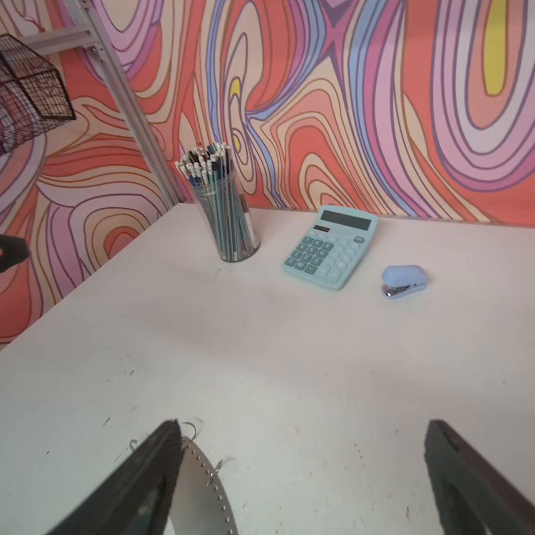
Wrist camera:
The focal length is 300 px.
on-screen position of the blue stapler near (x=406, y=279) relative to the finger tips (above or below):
Above
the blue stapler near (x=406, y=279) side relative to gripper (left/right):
Right
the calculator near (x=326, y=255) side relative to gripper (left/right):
Right
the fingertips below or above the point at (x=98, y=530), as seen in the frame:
Above
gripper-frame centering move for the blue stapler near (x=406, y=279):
Right: 14 cm / down: 11 cm
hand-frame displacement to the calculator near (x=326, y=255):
Right: 4 cm / down: 12 cm / forward: 39 cm
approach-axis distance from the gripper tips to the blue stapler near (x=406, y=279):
31 cm
